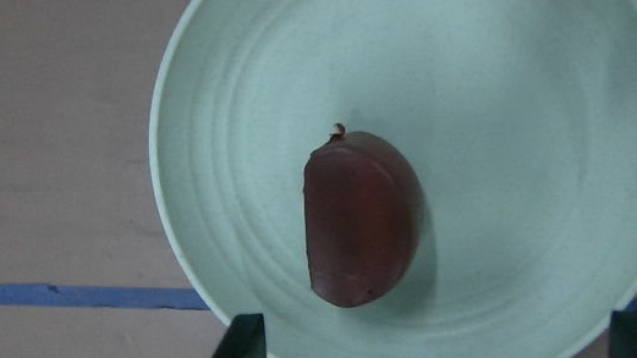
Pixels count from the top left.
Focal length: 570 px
Q1. What vertical offset, in the gripper frame, lies between the brown bun and the gripper's approach axis? No need to be exact.
A1. 20 mm up

Q2. Gripper needs to go left or right to reach the brown bun?
A2. left

Q3. Forward gap along the tool axis between gripper tips and the brown bun? No need to be exact.
A3. approximately 39 mm

